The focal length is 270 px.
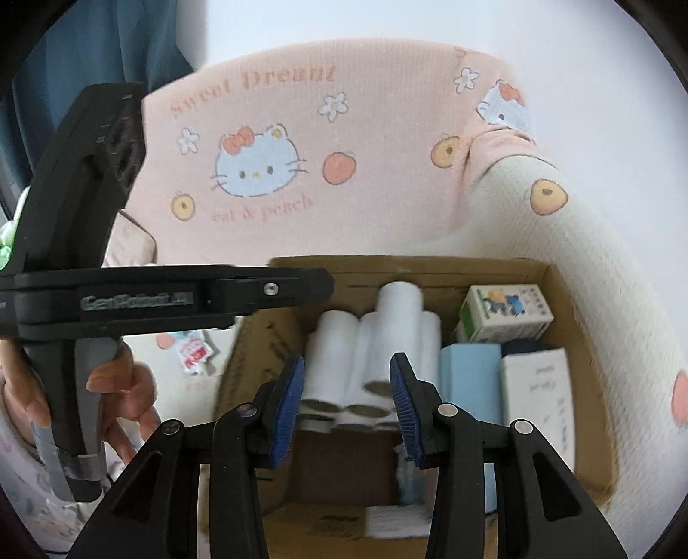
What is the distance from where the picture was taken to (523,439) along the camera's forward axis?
0.06 metres

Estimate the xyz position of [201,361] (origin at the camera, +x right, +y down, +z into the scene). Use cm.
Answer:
(-24.2, 12.6, 39.2)

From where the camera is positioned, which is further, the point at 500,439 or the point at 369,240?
the point at 369,240

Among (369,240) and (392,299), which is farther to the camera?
(369,240)

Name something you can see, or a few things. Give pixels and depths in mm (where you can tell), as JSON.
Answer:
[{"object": "white paper rolls", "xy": [397, 326], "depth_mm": 229}, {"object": "open brown cardboard box", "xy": [572, 344]}, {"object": "red-and-white packet", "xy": [196, 352], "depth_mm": 400}, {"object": "pale blue box", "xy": [471, 374], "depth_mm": 211}, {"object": "pink-and-cream cartoon-cat blanket", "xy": [275, 142], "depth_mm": 435}, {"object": "white printed box", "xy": [535, 395]}]

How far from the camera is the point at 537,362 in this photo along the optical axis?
0.644 ft

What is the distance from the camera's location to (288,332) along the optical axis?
0.27m

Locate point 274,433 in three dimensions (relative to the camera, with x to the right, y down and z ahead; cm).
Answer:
(-2.2, 4.6, 7.2)

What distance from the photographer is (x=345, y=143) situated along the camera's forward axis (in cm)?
42.4

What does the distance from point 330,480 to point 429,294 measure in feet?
0.81

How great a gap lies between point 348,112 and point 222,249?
41.3 centimetres

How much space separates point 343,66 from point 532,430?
50.0 centimetres

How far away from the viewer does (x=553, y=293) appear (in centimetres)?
22.3

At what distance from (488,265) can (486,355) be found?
0.300 ft

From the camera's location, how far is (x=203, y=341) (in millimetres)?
416

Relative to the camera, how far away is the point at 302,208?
510mm

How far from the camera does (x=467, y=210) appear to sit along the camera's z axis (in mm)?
440

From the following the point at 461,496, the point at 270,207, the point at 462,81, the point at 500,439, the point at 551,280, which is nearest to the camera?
the point at 461,496
